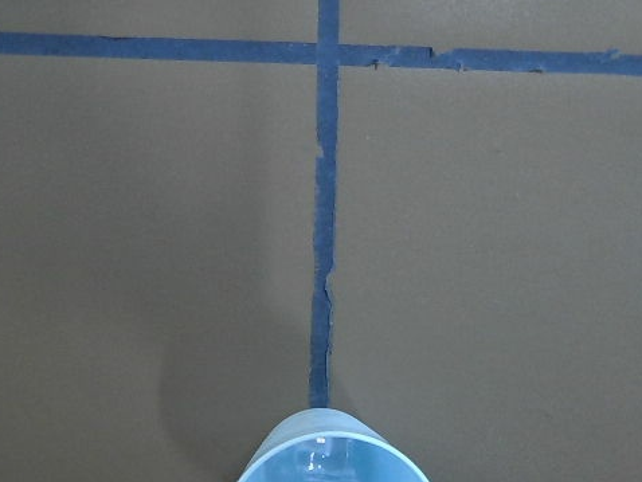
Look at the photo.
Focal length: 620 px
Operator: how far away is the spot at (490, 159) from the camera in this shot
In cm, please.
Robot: Roughly 29.0 cm.
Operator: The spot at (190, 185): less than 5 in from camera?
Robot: No.
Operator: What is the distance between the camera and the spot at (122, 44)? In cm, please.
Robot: Roughly 28.4 cm from the viewpoint.
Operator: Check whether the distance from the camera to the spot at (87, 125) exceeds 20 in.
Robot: No.
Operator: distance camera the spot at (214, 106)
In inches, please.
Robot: 11.2 in or so.
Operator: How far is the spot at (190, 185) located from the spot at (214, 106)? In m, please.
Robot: Looks like 0.037 m.
